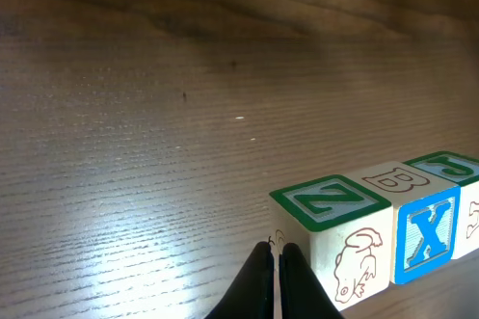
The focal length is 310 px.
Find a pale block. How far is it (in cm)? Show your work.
Position in the image: (422, 195)
Opposite edges: (393, 162), (439, 265)
Apparent size = √((439 - 393)² + (265 - 162)²) = 113 px
Actual size ≈ 4.0 cm
Distance from the camera = focal length · actual size / apparent size = 310 · 4.0 / 113 = 11.0 cm
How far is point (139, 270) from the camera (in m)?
0.197
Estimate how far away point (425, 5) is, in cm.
26.8
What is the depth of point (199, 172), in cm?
20.4
